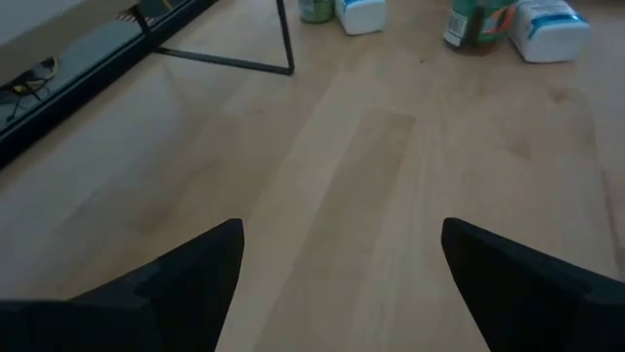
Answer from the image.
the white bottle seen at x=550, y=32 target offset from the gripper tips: right by 8 in, then up by 3 in, then forward by 9 in
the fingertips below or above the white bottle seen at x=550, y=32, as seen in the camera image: below
